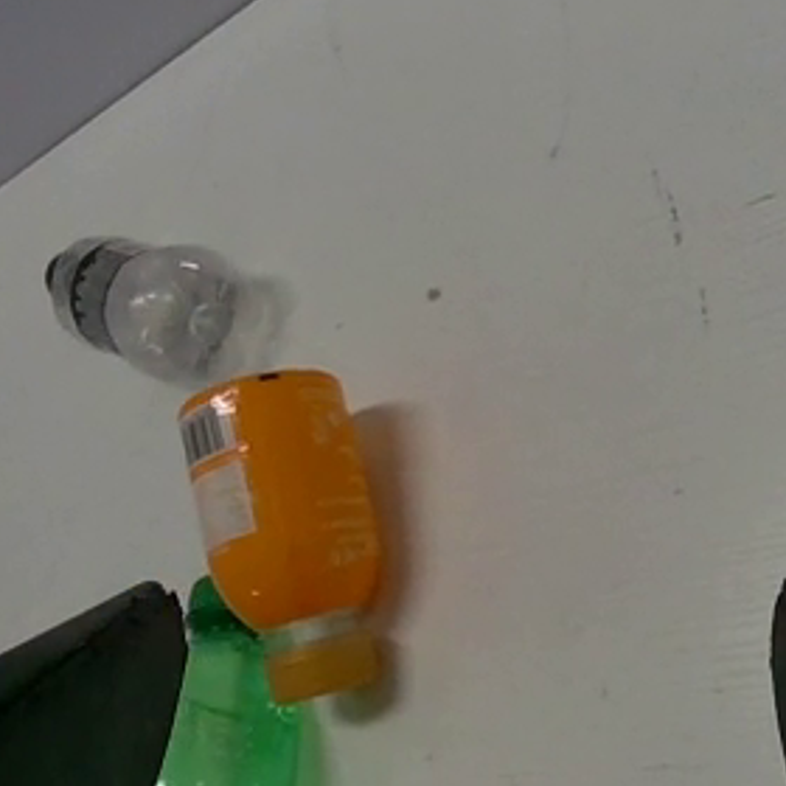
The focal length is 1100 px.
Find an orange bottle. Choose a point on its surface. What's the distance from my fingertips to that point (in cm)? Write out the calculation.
Where the fingertips would meet: at (476, 611), depth ≈ 14.9 cm
Orange bottle: at (276, 470), depth ≈ 39.2 cm
Forward = object depth - fingertip depth = 39.2 - 14.9 = 24.3 cm
Right of the fingertips ≈ -8.2 cm
Down from the fingertips ≈ -2.3 cm
Straight-line distance = √(forward² + right² + down²) = √(24.3² + (-8.2)² + (-2.3)²) = 25.7 cm
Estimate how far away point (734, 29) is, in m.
0.377
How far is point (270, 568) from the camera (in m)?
0.391
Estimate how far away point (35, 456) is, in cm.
62.9
